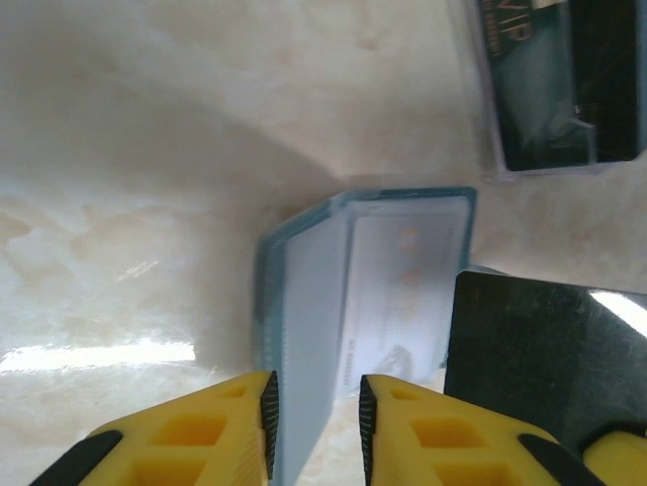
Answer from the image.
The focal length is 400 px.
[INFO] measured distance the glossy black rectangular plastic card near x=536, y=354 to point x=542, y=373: 0.2 inches
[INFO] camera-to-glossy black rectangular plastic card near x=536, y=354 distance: 4.5 inches
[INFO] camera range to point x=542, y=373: 4.5 inches
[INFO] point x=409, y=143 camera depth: 7.2 inches
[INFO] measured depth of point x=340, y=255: 6.3 inches
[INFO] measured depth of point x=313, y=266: 5.6 inches
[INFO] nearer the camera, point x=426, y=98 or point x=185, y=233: Point x=185, y=233
